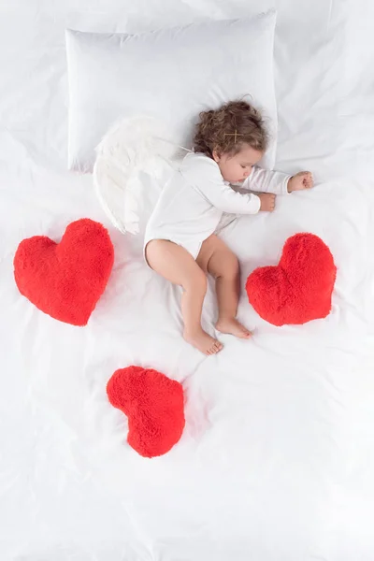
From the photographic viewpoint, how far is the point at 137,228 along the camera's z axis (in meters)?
1.40

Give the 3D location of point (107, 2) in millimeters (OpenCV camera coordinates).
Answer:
(-211, -735, 1465)

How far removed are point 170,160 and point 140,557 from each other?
0.96 m

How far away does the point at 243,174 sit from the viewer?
1.33m

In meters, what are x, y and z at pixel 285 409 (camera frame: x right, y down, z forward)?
(0.23, 0.29, 1.27)

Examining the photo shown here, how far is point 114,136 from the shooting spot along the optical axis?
1.36 metres

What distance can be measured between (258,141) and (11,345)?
789 mm

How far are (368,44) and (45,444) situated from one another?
127 cm

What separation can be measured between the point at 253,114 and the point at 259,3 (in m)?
0.33

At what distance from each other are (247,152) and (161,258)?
319 millimetres

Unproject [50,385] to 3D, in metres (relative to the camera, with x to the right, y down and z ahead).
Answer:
(-0.34, 0.26, 1.37)

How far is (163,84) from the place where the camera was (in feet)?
4.34

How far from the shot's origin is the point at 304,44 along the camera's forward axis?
1.39 meters

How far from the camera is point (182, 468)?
4.25 ft

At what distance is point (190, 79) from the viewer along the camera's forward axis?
1.32 meters

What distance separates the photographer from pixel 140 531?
131 centimetres

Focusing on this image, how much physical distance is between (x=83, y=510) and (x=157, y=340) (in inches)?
17.4

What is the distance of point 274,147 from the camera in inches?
52.9
